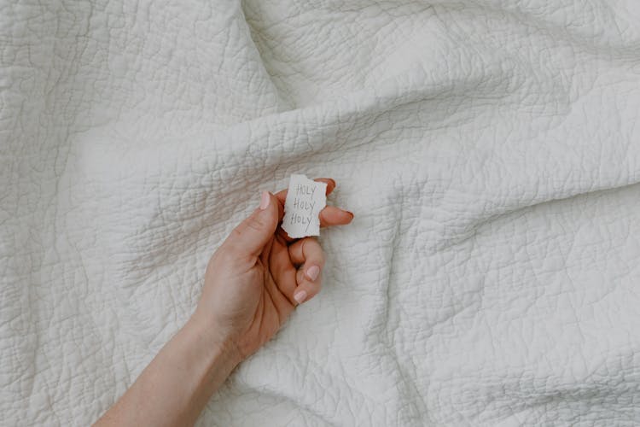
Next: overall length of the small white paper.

49mm.

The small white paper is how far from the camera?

745mm.

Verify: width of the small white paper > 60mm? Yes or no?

No.

